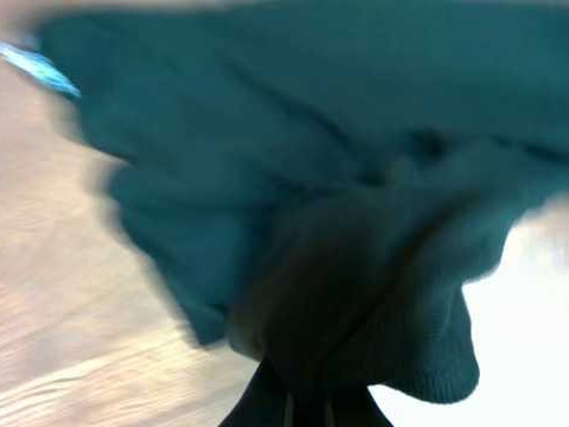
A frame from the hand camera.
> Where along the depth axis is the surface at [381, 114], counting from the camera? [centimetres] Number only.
32.2
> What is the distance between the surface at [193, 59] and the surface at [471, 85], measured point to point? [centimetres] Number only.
23.6
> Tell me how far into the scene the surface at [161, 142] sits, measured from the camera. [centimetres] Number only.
33.8
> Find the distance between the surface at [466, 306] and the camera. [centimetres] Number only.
33.1
